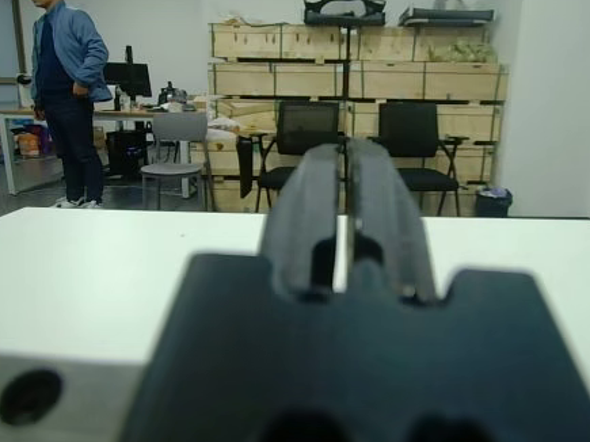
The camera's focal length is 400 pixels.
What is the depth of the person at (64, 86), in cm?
245.4
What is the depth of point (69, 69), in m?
2.26
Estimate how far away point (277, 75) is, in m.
2.81
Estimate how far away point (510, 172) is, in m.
2.53
